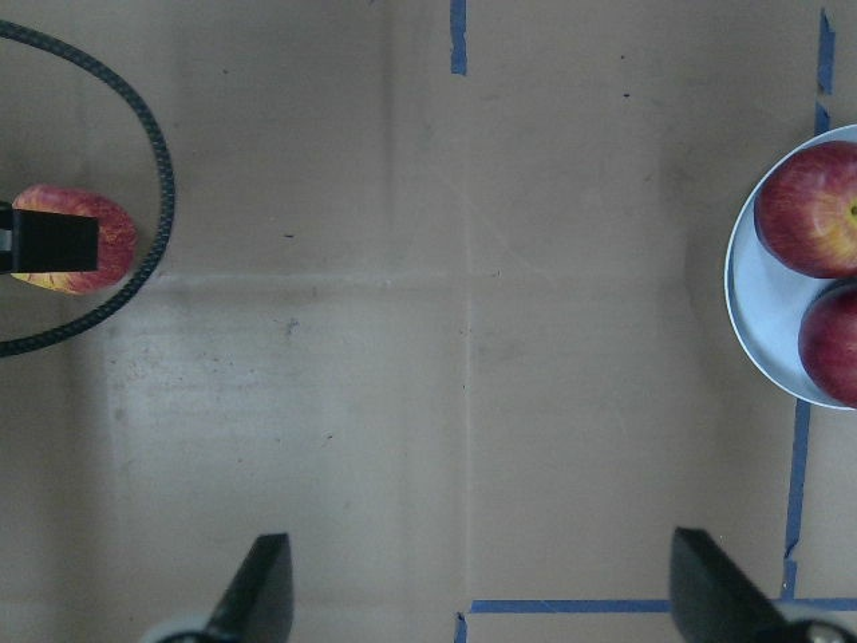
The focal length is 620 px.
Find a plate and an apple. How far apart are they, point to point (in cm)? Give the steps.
Plate: at (769, 298), depth ≈ 41.0 cm
Apple: at (805, 208), depth ≈ 34.3 cm
Gap in the image plane ≈ 5.0 cm
Depth gap = 41.0 − 34.3 = 6.7 cm
Straight-line distance = √(gap in the image plane² + depth gap²) = √(5.0² + 6.7²) = 8.4 cm
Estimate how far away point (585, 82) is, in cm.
39.9
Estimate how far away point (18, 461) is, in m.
0.443
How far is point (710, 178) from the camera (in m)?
0.407
